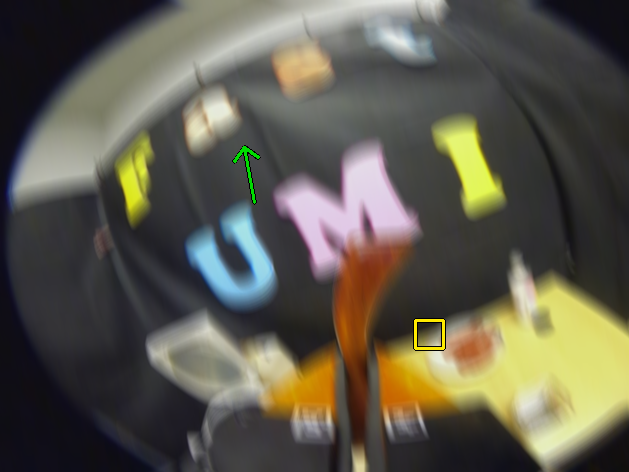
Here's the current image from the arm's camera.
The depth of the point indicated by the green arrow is 729 mm.
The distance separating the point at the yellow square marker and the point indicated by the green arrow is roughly 964 mm.
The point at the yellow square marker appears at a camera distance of 681 mm.
